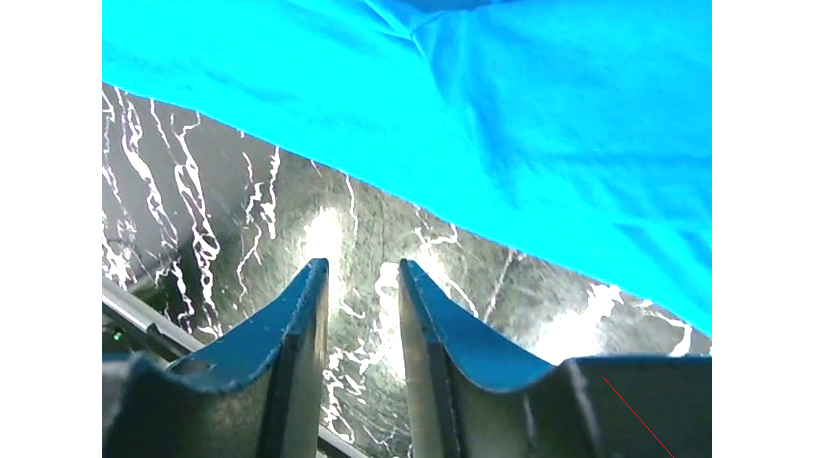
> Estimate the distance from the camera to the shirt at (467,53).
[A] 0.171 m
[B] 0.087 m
A
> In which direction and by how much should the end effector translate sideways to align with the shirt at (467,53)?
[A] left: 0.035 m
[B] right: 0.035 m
B
